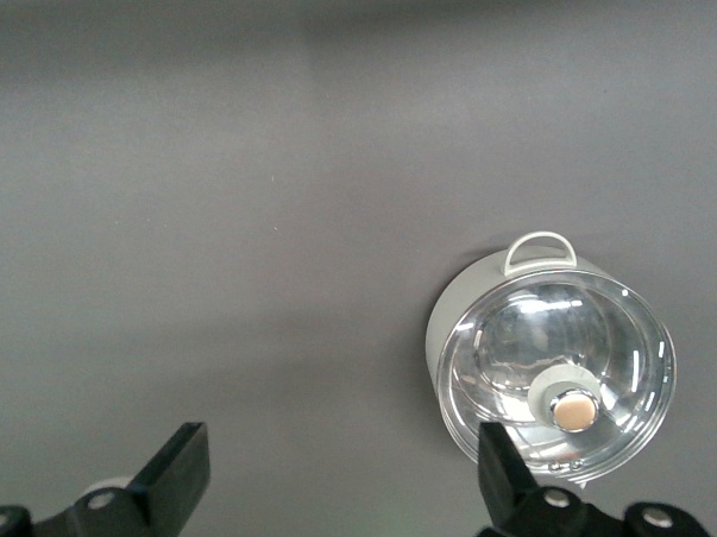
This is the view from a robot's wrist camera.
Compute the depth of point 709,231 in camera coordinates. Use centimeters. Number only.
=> 54.7
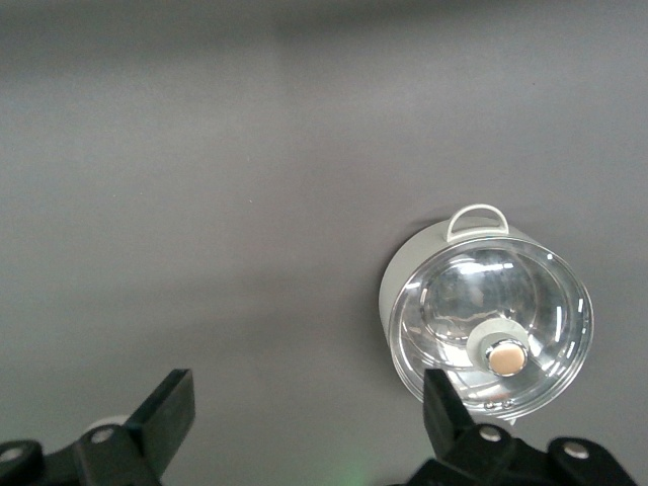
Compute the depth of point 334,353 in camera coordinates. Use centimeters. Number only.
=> 62.2
